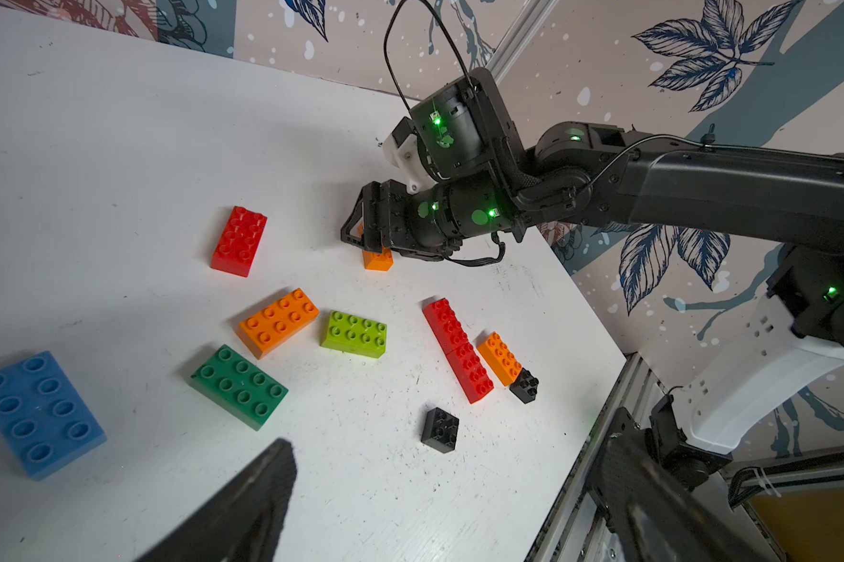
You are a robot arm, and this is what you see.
Input: How far left or right of the fingertips is the dark green brick at pixel (229, 380)? No need to be exact. Don't use digits.
Output: seventeen centimetres to the left
Input: Euclidean distance, fingertips → the black square lego at pixel (439, 434)? No need to be exact. Don't use digits.
Output: twenty-six centimetres
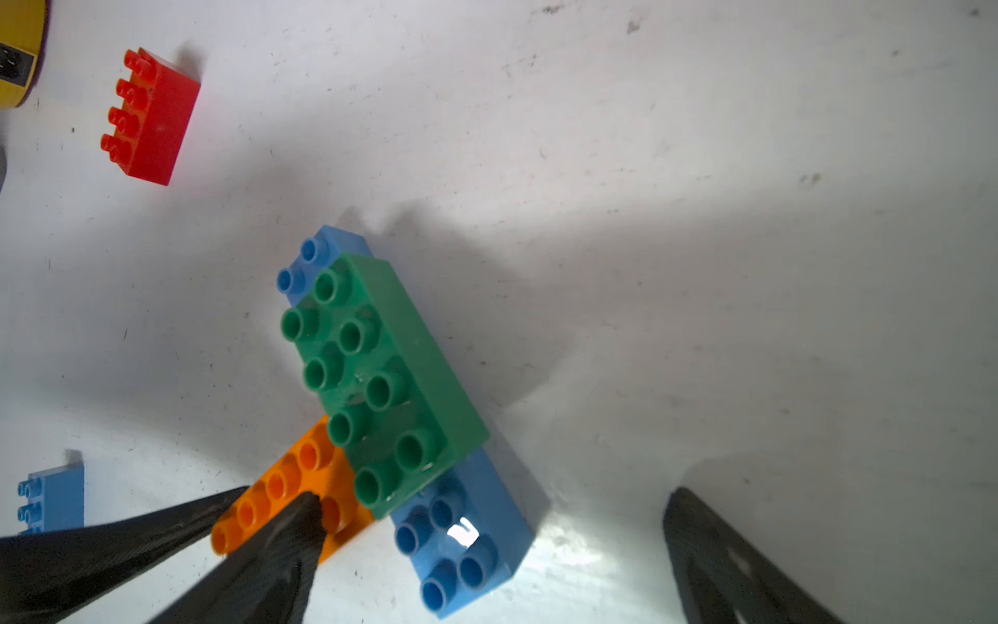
Input: How far left or right of the fingertips is the blue brick at pixel (289, 278)? No need to be exact. Don't use digits.
Output: eight centimetres to the left
Input: Euclidean distance, fingertips → the orange brick at pixel (313, 469)? No need to be exact. Don't use digits.
Output: five centimetres
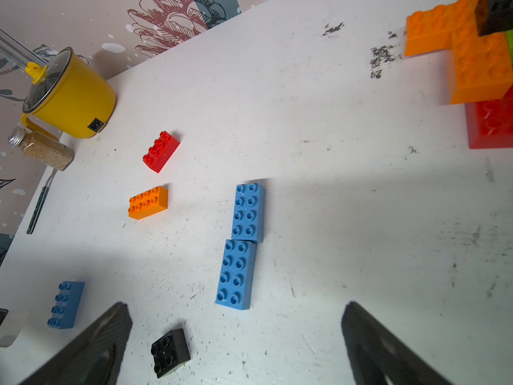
Input: How far left or right of the fingertips is the blue brick at pixel (71, 289)? No need to be exact. Don't use digits.
Output: twenty-seven centimetres to the left
Input: Euclidean distance, fingertips → the blue lego strip at pixel (248, 213)? No need to be exact. Don't use digits.
Output: fifteen centimetres
